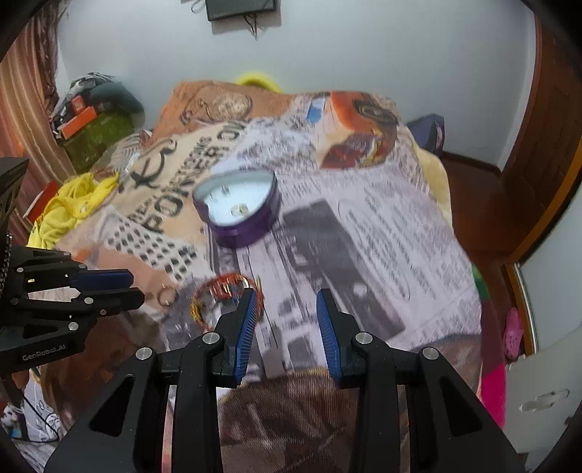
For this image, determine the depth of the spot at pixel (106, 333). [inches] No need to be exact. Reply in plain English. The distance between the lens and the spot at pixel (106, 333) is 6 in.
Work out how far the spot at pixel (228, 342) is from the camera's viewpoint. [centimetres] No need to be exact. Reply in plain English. The distance from the camera to the spot at pixel (228, 342) is 8 cm.
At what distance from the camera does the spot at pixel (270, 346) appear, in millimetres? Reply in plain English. The spot at pixel (270, 346) appears at a camera distance of 153 mm.
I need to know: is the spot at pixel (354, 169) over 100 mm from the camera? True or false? true
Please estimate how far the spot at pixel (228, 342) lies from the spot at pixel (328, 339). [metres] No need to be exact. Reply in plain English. Measured in 3D, the distance from the spot at pixel (228, 342) to the spot at pixel (328, 339) is 0.04 m.
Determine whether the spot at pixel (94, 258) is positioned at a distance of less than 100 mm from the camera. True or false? false
